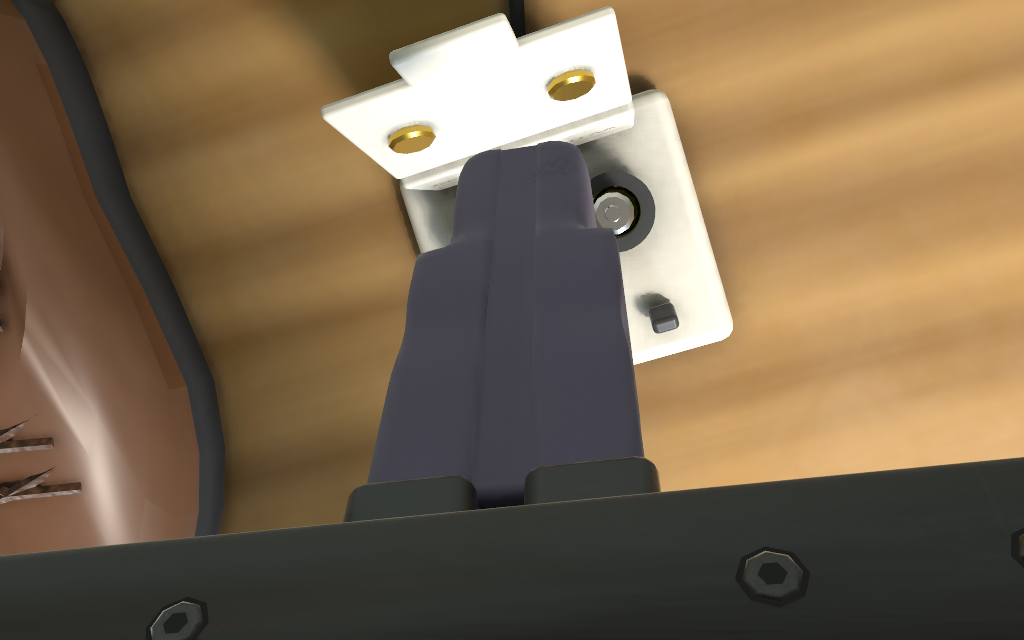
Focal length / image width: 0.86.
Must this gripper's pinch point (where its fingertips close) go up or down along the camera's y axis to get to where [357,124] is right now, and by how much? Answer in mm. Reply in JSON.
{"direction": "up", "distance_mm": 35}

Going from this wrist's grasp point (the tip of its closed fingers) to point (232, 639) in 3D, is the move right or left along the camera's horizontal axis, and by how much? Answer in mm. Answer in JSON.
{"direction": "left", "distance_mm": 24}

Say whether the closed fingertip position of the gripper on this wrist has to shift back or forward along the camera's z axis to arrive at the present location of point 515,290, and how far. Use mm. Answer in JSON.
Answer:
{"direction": "back", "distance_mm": 42}

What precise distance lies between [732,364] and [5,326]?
0.270 m

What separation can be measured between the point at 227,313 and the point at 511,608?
0.342 metres

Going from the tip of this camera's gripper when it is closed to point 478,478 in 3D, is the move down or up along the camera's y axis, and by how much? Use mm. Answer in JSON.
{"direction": "down", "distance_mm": 33}

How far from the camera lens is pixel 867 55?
1.091 ft

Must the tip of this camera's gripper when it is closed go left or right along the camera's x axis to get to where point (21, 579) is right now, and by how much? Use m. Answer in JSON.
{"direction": "left", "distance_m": 0.044}

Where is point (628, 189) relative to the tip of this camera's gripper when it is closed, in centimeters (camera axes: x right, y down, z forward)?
(3.8, -3.0, 16.7)

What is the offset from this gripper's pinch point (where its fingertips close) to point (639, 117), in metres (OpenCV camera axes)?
(0.044, -0.058, 0.178)

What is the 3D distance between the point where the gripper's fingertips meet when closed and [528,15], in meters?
0.219

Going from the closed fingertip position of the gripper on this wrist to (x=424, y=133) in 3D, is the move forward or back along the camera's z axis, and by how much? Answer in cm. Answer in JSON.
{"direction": "forward", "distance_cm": 9.7}

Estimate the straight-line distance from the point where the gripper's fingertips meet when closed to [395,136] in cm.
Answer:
10.9

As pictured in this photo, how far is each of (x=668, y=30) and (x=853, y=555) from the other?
31.0 centimetres

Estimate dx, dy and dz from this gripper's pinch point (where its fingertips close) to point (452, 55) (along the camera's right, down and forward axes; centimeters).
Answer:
(-1.8, -4.7, 6.3)

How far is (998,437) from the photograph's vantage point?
34.5 cm

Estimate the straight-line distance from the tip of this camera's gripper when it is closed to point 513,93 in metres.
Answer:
0.104

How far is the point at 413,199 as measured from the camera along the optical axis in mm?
347

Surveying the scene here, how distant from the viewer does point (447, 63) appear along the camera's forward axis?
8.61 inches

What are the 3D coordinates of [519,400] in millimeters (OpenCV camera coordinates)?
(1, 9, 94)
